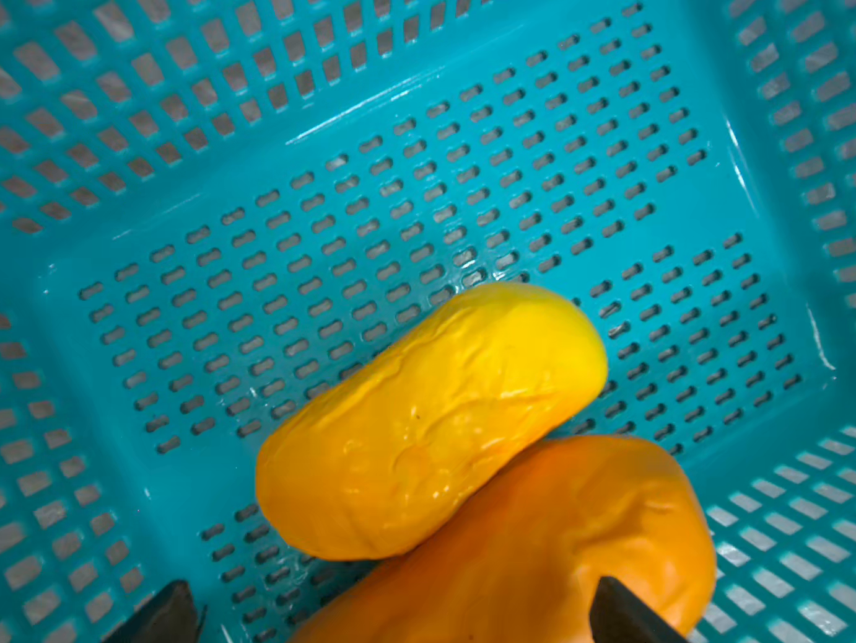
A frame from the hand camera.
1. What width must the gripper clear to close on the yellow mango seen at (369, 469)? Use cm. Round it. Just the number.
5
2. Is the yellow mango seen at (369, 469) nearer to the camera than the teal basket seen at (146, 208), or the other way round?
yellow mango
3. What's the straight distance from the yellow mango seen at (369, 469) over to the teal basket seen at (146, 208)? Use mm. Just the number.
125
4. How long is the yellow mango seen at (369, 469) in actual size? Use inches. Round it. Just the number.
4
